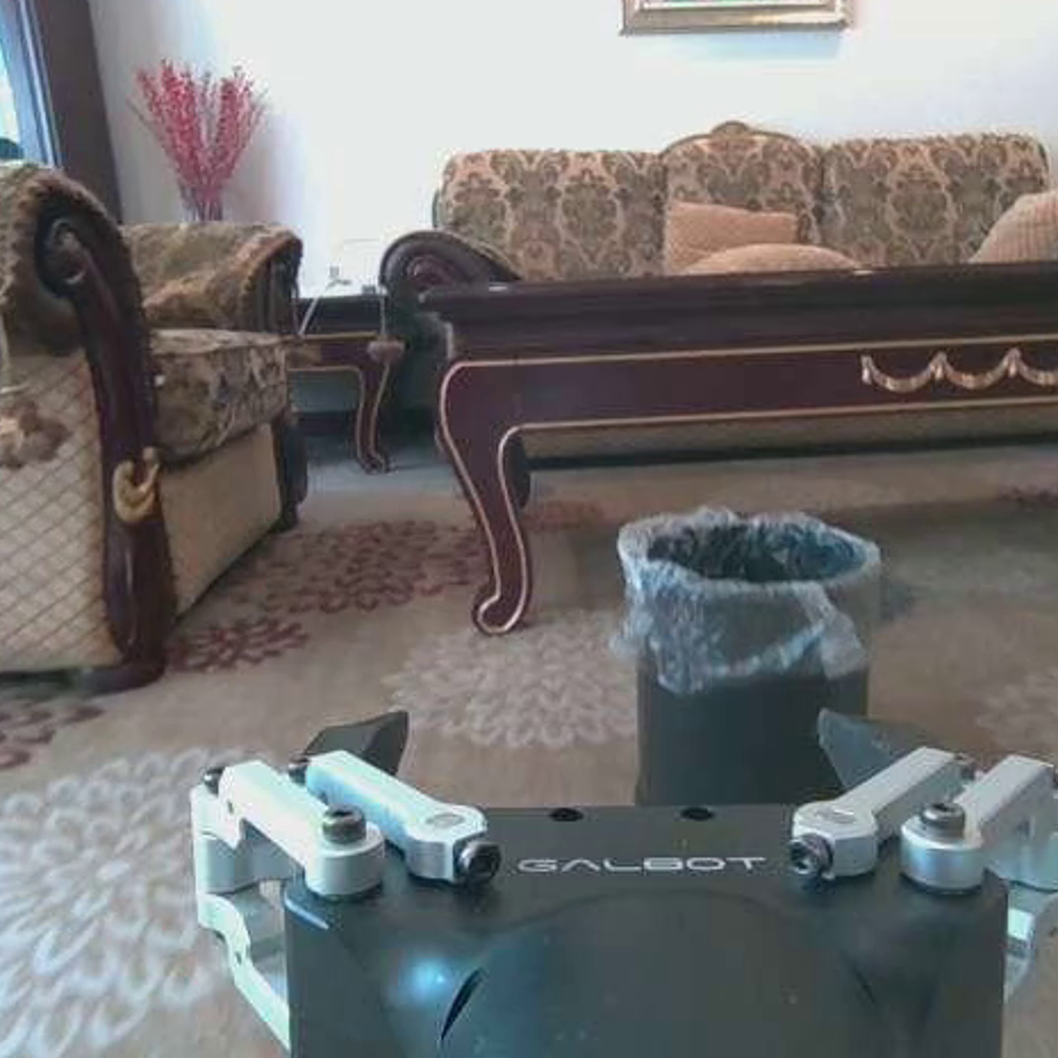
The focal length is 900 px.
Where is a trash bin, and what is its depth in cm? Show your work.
Position in the image: (751, 613)
Edges: (636, 658), (865, 652)
Span in pixels = √((865 - 636)² + (658 - 652)²) = 229 px
True span ≈ 19.7 cm
Depth = focal length × true span / span in pixels = 900 × 19.7 / 229 = 77.4 cm
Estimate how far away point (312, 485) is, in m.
2.472
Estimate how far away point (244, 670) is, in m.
1.271
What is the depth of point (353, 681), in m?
1.221
